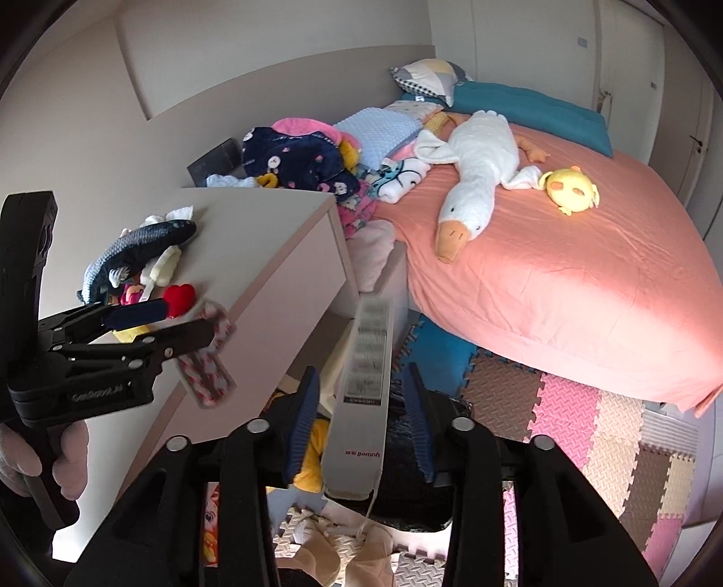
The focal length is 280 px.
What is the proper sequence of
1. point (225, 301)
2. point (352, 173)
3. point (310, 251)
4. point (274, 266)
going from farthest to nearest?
point (352, 173), point (310, 251), point (274, 266), point (225, 301)

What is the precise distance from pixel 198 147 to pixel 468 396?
44.31 inches

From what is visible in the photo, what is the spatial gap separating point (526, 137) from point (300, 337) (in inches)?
57.57

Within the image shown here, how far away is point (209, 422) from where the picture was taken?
272mm

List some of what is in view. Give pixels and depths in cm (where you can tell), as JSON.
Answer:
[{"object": "long white printed box", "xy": [366, 398]}, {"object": "bin", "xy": [407, 488], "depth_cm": 67.4}]

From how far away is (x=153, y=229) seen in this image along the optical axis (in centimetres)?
30.6

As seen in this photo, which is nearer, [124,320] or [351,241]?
[124,320]

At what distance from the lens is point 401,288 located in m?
0.828

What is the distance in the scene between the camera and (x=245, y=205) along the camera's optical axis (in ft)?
1.317

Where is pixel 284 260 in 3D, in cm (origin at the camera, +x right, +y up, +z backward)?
(-9.5, 5.3, -32.7)

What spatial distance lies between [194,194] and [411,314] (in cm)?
82.9

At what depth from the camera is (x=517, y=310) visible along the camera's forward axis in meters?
0.699

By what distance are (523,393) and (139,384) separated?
102.5 cm

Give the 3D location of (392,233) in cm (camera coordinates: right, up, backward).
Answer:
(8.2, 18.8, -72.6)

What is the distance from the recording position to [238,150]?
664mm

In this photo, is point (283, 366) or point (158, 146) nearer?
point (283, 366)

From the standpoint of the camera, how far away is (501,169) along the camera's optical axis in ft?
2.405

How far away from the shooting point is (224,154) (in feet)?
2.068
